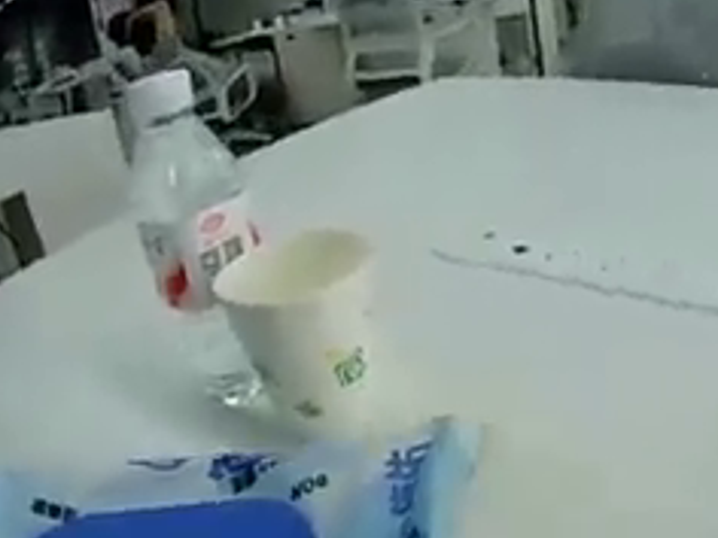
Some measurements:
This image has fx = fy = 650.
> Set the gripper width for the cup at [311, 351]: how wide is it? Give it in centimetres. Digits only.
6.1
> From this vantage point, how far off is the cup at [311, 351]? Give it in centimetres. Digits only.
28.2
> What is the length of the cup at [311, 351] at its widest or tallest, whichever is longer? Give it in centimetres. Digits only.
9.1
